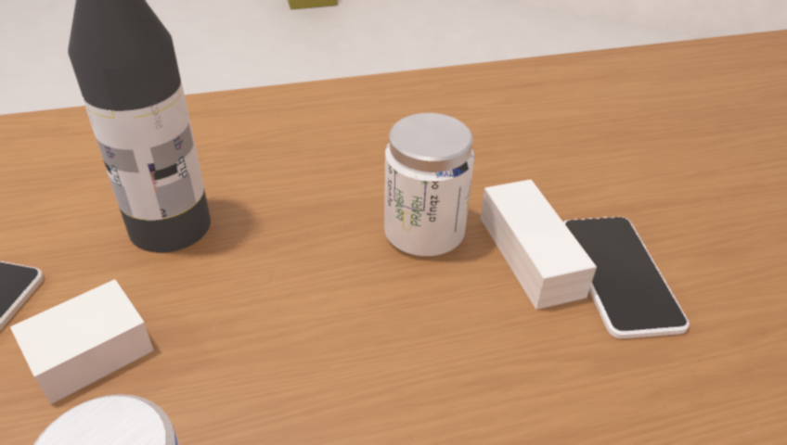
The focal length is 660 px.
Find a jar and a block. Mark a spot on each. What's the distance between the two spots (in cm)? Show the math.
Jar: pixel (427, 184), depth ≈ 54.1 cm
Block: pixel (82, 340), depth ≈ 48.1 cm
Difference in the image plane ≈ 28.1 cm
Depth difference = 54.1 − 48.1 = 6.0 cm
Total distance = √(difference in the image plane² + depth difference²) = √(28.1² + 6.0²) = 28.7 cm
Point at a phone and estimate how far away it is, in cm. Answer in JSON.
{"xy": [626, 280], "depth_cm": 57.5}
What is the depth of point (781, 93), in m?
0.84
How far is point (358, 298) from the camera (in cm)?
56.4
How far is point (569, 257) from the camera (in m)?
0.55
